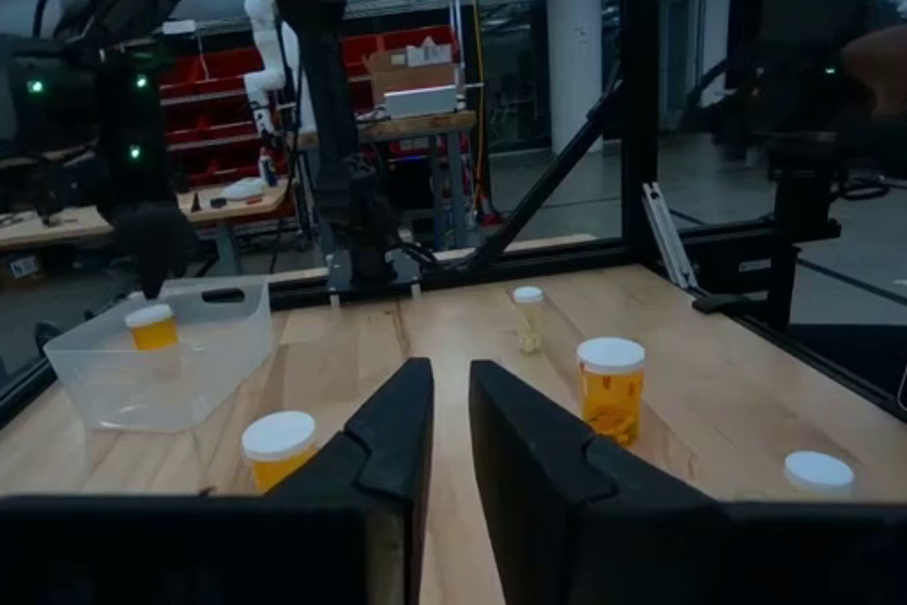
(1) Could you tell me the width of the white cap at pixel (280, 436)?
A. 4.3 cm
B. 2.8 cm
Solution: A
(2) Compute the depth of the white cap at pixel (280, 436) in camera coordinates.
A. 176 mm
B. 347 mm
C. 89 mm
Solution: B
